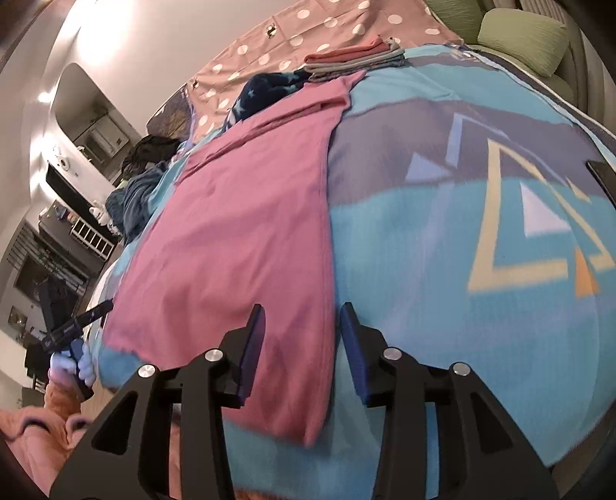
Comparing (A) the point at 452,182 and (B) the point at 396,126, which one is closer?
(A) the point at 452,182

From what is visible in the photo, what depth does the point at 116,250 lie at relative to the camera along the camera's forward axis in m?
3.219

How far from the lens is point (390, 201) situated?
148 mm

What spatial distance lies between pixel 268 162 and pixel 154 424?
274mm

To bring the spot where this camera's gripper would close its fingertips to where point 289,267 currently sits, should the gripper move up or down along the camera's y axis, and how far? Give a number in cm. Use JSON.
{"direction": "up", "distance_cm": 2.6}

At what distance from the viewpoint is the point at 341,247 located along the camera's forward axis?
0.146 m

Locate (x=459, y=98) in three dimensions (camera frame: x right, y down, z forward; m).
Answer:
(0.197, -0.195, 0.207)

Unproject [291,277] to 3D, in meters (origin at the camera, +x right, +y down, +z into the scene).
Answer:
(-0.009, 0.016, 0.144)

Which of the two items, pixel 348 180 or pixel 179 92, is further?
pixel 179 92

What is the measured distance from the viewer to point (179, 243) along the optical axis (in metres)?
0.236

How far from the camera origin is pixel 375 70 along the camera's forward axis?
0.364 meters

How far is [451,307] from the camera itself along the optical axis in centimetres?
9.3

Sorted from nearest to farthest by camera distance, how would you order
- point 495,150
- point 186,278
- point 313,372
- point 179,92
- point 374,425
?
1. point 374,425
2. point 313,372
3. point 495,150
4. point 186,278
5. point 179,92

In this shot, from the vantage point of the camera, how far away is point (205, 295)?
16.7cm

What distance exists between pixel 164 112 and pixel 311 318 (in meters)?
1.850

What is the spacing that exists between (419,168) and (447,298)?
102mm

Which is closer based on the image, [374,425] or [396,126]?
[374,425]

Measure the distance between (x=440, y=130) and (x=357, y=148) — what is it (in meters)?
0.083

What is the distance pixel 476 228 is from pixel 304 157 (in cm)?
17.5

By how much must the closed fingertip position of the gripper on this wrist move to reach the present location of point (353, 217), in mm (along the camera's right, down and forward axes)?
(31, -59, 26)

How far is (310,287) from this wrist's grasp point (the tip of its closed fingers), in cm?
1.7

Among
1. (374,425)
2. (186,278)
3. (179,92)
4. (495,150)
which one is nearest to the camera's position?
(374,425)

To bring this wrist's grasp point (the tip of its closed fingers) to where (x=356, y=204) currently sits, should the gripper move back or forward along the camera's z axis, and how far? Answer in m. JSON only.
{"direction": "forward", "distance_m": 0.032}

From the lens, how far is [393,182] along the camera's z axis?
0.157m

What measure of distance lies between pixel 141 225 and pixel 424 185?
4.063 ft

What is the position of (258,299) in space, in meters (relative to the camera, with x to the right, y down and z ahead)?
(-0.030, 0.031, 0.146)

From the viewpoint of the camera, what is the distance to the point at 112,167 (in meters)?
2.732
